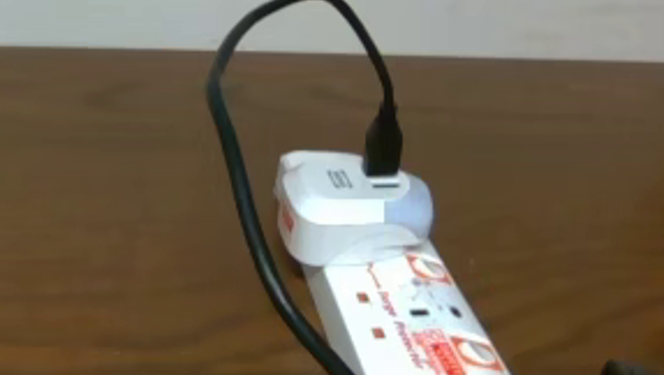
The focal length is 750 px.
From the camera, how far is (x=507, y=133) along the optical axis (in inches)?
21.88

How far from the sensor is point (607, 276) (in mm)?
427

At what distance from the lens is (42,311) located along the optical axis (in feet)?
1.082

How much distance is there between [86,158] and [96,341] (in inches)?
6.27

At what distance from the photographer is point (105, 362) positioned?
31.1 centimetres

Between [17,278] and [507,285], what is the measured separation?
24.6cm

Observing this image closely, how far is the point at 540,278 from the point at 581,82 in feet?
0.972

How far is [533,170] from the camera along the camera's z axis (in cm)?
51.7

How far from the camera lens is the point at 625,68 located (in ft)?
2.301

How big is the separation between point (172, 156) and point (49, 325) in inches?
6.47

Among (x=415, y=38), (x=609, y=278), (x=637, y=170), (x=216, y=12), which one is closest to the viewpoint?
(x=609, y=278)

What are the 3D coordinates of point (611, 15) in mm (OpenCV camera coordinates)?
(235, -149, 693)

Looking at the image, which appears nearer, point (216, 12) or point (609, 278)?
point (609, 278)

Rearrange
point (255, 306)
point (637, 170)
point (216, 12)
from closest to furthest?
point (255, 306) → point (637, 170) → point (216, 12)

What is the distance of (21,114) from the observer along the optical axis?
0.480 meters

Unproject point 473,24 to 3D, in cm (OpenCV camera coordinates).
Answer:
(11.6, -13.9, 66.5)

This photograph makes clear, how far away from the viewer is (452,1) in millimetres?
647

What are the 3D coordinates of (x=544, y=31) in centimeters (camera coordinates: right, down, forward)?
(17.8, -13.5, 68.5)

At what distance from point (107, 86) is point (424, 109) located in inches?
9.21

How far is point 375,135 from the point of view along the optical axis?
35.7cm

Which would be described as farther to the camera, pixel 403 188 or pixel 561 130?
pixel 561 130

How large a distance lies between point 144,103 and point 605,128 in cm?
33.3

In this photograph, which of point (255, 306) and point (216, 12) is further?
point (216, 12)
